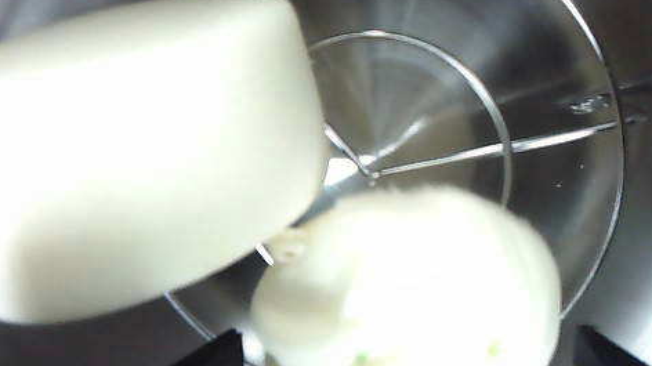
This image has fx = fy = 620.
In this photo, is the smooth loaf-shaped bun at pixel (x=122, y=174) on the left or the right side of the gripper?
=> left
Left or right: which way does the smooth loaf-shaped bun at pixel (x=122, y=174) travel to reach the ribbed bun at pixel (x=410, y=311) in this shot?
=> right
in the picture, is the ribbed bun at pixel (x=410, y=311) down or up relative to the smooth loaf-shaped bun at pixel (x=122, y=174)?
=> down
